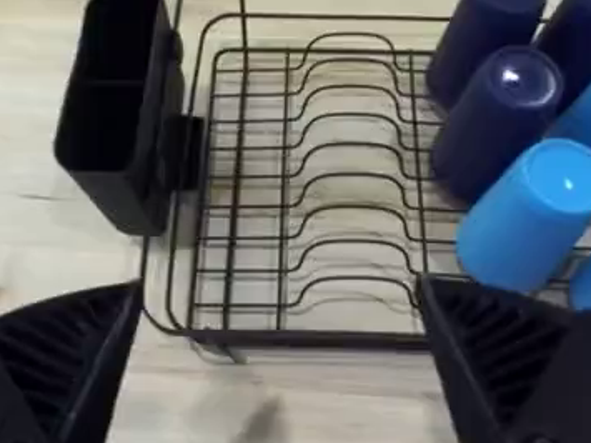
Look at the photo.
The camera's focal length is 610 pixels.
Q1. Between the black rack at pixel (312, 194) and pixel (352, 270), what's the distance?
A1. 7.4 centimetres

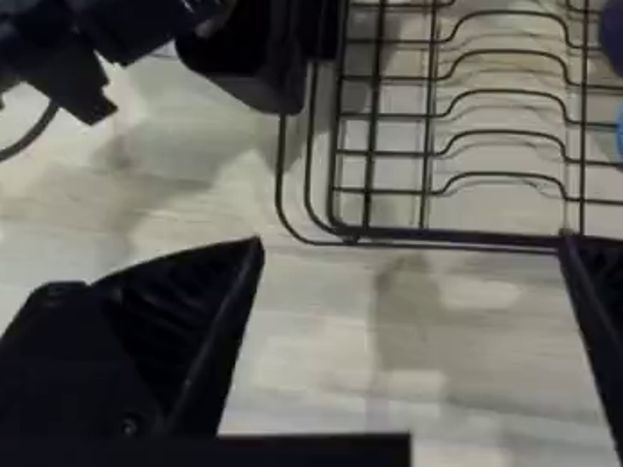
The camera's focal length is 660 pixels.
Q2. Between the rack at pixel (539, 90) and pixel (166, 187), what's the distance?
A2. 28.1 centimetres

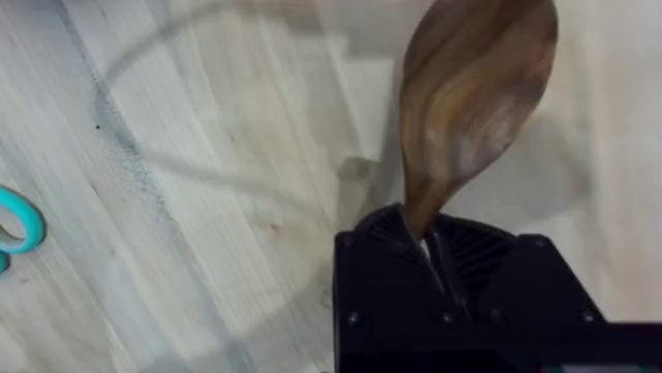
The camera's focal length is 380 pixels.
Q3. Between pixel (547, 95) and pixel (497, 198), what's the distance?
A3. 6.9 centimetres

